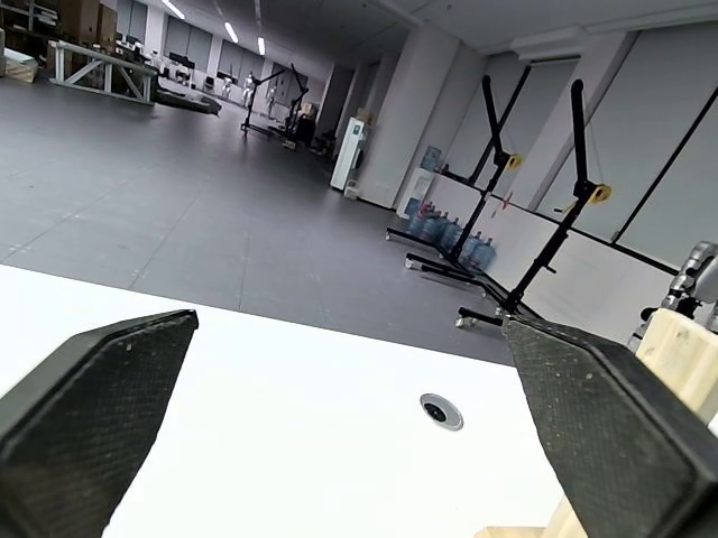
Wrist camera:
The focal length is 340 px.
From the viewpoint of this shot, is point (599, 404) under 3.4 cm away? no
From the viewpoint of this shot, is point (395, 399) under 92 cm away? yes
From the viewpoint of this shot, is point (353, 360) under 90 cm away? yes
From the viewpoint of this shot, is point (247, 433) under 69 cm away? yes
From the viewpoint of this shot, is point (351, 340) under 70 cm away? yes
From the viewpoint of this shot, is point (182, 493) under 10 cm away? no
